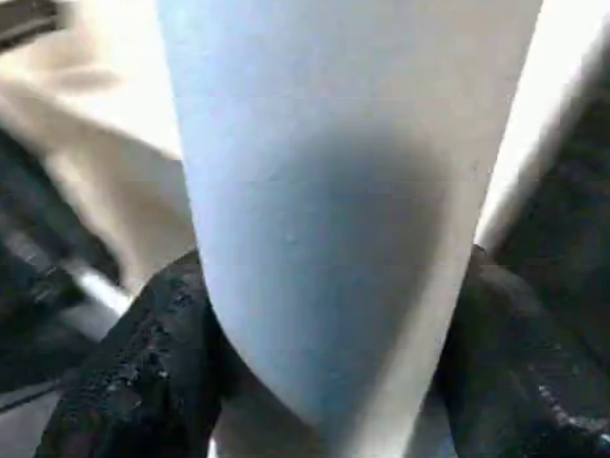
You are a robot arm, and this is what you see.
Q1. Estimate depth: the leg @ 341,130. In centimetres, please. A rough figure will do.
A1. Looks like 6 centimetres.

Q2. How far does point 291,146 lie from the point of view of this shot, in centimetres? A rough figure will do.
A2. Its depth is about 6 centimetres.

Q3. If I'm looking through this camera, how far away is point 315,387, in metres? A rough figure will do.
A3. Approximately 0.08 metres.

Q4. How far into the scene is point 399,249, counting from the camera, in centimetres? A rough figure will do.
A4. I'd estimate 7 centimetres.

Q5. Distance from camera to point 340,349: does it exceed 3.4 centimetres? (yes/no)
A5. Yes

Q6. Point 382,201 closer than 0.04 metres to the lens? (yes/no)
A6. No

